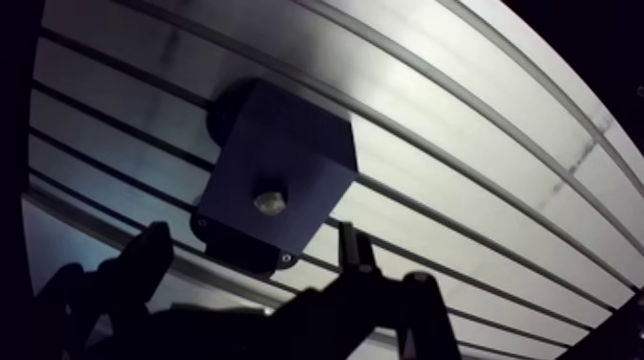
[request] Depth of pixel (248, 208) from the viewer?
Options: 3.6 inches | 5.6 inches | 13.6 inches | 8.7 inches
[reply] 8.7 inches
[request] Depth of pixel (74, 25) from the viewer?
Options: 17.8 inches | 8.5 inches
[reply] 8.5 inches
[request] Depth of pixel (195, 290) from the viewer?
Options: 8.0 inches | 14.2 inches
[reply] 14.2 inches
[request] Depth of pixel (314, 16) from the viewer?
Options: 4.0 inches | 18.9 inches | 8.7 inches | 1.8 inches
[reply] 8.7 inches
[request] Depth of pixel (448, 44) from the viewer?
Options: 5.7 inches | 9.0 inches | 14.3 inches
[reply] 9.0 inches
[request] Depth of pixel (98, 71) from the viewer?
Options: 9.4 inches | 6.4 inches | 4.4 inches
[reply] 9.4 inches
